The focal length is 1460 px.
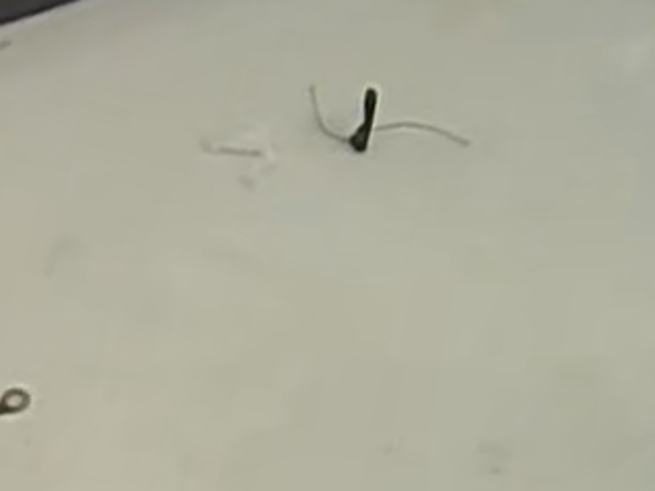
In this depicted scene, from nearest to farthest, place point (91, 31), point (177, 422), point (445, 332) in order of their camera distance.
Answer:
point (177, 422) < point (445, 332) < point (91, 31)

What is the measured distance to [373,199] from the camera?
1079 millimetres

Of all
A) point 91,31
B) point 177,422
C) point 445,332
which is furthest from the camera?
point 91,31

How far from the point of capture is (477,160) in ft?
3.63

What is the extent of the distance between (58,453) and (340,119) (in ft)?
1.11

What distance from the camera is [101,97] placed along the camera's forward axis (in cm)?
110.1

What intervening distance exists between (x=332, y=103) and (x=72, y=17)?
0.773ft

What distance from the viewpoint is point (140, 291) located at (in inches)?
38.48

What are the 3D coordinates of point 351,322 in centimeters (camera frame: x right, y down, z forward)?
(1.6, 5.3, 100.3)

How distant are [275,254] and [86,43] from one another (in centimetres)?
25.0

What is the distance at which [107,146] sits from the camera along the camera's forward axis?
1.07 m

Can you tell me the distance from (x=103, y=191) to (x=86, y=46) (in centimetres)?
16.1

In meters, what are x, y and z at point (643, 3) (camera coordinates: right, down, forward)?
(0.268, -0.205, 1.269)

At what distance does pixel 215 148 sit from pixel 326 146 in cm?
8.2

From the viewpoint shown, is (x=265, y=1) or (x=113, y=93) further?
(x=265, y=1)

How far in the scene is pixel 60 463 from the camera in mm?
895

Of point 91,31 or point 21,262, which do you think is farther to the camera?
point 91,31

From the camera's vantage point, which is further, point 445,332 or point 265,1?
point 265,1

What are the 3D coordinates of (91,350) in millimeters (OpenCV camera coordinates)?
(-154, 68, 940)

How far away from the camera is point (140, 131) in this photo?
1081 millimetres

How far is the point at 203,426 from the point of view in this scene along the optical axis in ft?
3.02

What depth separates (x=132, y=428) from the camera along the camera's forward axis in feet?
3.00

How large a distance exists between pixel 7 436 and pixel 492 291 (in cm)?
36.0
